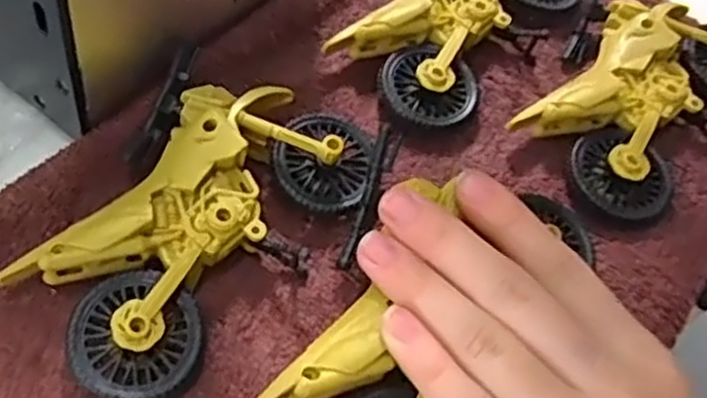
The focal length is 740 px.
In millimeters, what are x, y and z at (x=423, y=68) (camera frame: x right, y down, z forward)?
(26, -49, 277)

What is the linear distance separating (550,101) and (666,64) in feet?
0.189

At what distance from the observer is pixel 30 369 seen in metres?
0.207

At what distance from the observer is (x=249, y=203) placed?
0.758 feet

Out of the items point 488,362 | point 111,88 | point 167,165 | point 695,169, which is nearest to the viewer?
point 488,362

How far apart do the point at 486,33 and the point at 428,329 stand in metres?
0.144

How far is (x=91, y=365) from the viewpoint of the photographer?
0.204m

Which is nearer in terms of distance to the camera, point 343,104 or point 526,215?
point 526,215

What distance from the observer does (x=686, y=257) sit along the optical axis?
0.268 m

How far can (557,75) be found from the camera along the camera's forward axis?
0.307 metres

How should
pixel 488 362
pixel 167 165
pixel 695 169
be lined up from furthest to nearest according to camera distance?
pixel 695 169 → pixel 167 165 → pixel 488 362

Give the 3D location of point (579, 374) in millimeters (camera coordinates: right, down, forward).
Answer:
(61, 47, 207)

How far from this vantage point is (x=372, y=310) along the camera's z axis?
0.218 meters

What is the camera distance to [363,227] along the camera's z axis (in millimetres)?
238

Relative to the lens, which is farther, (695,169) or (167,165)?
(695,169)

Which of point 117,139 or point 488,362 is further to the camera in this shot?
point 117,139

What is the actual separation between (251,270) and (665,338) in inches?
5.35

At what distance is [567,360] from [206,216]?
11.1cm

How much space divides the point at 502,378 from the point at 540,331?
0.017m

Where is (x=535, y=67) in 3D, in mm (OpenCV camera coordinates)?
(75, -55, 310)

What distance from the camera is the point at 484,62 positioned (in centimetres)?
30.4

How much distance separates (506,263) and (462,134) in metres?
0.077

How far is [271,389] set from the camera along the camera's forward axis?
205 millimetres
